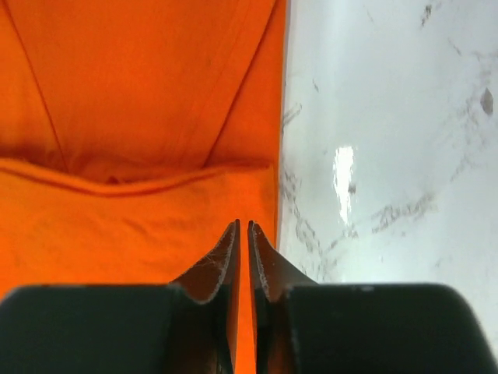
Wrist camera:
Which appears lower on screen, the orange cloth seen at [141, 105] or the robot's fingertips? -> The robot's fingertips
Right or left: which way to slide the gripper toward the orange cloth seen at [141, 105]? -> Left
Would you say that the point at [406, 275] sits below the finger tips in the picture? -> Yes
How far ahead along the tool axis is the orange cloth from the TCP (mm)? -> Approx. 72 mm
